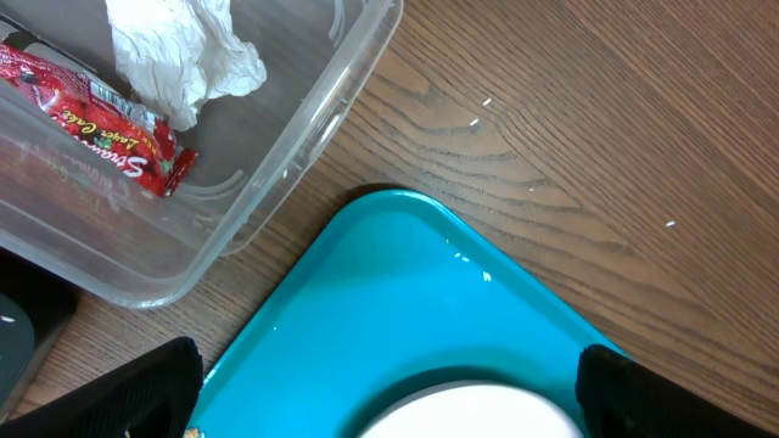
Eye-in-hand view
alignment move for the red wrapper?
[a] right by 135 millimetres; up by 31 millimetres
[b] left by 135 millimetres; up by 31 millimetres
[c] right by 135 millimetres; down by 31 millimetres
[d] left by 135 millimetres; down by 31 millimetres
[b] left by 135 millimetres; up by 31 millimetres
